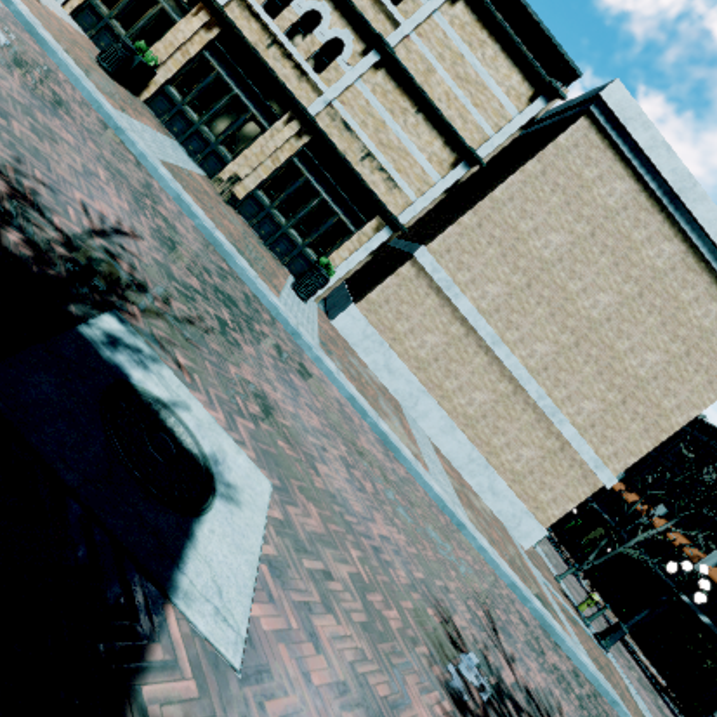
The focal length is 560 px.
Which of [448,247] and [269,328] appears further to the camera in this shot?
[448,247]

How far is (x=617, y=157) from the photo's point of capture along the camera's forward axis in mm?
16001

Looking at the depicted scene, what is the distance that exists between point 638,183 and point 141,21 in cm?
1489

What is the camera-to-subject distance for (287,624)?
12.5 feet

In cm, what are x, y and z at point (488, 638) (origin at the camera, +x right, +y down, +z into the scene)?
(164, 357, 805)

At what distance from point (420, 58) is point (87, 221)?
12.6 m

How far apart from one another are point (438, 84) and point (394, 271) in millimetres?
5437

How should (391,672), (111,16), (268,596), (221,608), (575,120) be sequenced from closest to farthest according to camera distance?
(221,608) → (268,596) → (391,672) → (111,16) → (575,120)

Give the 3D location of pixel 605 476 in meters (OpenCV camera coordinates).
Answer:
(7.34, 3.38, 18.34)

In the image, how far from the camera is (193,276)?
737 cm

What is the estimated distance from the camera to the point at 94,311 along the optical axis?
4.21m

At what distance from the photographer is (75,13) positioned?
1384 centimetres

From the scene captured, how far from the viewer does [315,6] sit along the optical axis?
14.2 m

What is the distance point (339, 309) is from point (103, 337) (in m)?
13.2

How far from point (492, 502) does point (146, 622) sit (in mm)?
16645

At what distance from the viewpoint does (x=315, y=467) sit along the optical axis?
6454 millimetres

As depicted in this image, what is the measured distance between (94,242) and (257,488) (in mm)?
2831

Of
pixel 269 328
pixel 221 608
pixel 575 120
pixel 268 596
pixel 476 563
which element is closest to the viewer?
pixel 221 608

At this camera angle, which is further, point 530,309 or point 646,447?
point 646,447

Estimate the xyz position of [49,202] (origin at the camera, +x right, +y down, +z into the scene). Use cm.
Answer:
(-290, -147, 480)

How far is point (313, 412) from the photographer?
8.06 metres

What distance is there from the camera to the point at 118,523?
2937 mm
